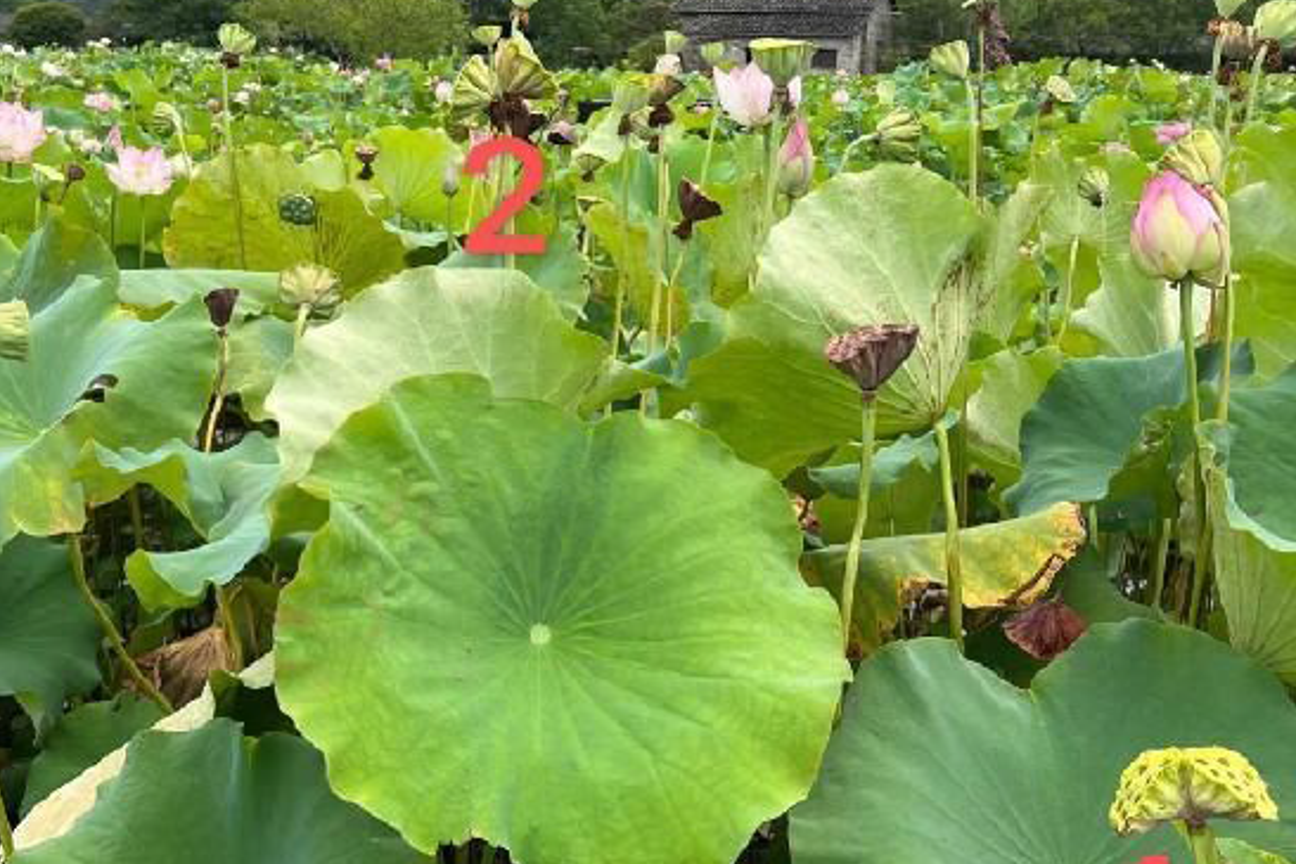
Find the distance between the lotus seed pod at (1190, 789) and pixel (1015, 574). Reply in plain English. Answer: About 0.60 m, straight-line.
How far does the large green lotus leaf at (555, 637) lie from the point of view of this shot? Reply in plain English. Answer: Somewhere near 1.95 m.
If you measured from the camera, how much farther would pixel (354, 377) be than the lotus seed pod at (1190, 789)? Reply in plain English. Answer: Estimated 0.76 m.
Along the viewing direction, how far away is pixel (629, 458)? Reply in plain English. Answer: I'd say 2.02 m.
